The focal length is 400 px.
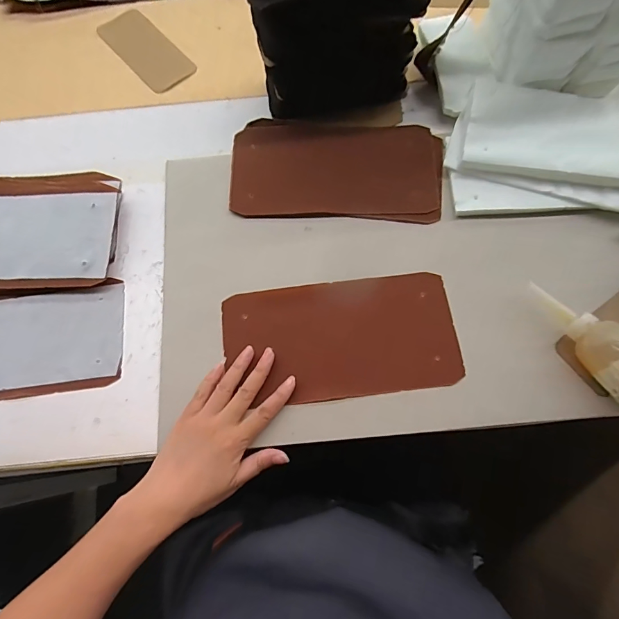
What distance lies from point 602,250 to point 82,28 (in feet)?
2.507

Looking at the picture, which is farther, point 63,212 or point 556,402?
point 63,212

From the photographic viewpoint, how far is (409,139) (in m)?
0.515

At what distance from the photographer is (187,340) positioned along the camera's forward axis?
17.40 inches

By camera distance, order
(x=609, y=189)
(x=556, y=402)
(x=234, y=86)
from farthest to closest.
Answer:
1. (x=234, y=86)
2. (x=609, y=189)
3. (x=556, y=402)

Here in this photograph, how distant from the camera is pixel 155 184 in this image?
507 millimetres

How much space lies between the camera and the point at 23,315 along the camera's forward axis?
45.7 centimetres

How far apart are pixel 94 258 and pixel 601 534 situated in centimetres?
72.5

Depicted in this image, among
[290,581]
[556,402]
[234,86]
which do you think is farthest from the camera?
[234,86]

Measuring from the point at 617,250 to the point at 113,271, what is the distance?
23.10 inches

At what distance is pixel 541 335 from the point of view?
0.423 m

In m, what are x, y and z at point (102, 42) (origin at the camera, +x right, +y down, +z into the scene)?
(-0.302, -0.390, 0.581)

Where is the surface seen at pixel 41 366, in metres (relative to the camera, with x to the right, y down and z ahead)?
(-0.291, 0.062, 0.433)

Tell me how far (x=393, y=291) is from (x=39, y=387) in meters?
0.401

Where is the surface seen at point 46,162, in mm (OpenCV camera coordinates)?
(-349, -195, 529)

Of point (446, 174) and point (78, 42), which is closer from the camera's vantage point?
point (446, 174)

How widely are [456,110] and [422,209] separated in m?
0.132

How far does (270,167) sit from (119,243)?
209 mm

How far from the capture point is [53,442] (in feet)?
1.338

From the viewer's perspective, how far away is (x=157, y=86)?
55.2 centimetres

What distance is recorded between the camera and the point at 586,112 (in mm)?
476

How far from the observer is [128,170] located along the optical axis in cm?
51.4

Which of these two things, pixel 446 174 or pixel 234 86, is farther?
pixel 234 86
